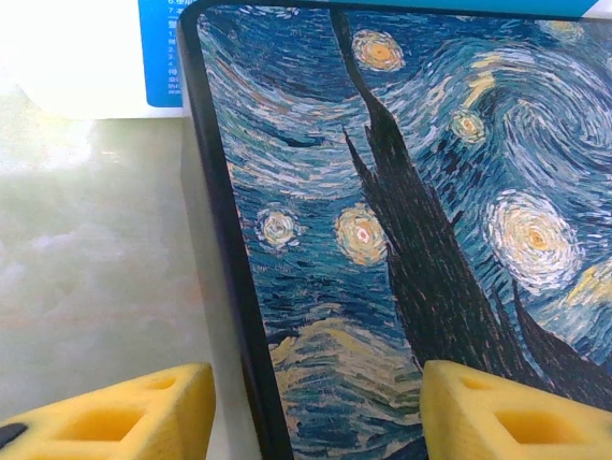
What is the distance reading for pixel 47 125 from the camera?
0.18 m

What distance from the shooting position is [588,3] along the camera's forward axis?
6.73 inches

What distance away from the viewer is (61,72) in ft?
0.50

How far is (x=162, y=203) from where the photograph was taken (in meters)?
0.18

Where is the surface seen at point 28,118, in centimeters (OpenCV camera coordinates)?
(-11.9, -4.8, 18.0)

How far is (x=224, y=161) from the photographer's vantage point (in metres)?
0.10

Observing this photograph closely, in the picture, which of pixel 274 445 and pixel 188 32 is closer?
pixel 274 445

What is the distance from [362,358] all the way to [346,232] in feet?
0.10

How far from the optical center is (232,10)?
123mm

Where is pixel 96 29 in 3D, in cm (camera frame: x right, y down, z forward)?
(-6.7, -6.4, 13.4)

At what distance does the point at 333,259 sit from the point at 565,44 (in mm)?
136

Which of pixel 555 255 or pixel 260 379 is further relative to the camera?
pixel 555 255

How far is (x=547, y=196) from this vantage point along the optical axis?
0.414 feet

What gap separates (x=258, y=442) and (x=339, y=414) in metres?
0.02

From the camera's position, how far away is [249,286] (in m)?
0.09

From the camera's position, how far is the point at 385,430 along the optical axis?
0.09 metres

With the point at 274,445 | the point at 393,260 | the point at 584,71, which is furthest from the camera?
the point at 584,71

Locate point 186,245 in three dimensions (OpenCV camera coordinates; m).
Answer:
(-0.050, 0.007, 0.178)

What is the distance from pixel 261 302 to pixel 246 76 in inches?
2.44

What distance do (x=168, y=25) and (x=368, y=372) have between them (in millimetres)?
123

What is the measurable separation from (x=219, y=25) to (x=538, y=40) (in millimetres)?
118

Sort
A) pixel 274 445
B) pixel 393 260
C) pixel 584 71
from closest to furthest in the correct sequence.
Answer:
pixel 274 445 → pixel 393 260 → pixel 584 71
